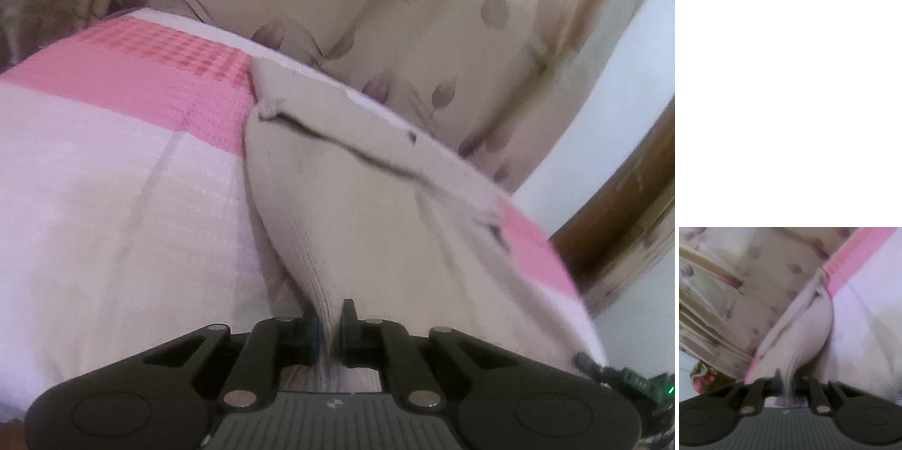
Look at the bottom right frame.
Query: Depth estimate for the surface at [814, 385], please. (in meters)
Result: approx. 0.079 m
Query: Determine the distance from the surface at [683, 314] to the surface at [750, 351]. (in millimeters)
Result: approx. 688 mm
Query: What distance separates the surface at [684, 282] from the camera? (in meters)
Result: approx. 0.641 m
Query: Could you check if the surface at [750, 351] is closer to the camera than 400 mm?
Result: no
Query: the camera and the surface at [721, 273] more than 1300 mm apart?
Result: no
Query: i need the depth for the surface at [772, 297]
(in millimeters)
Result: approx. 666 mm
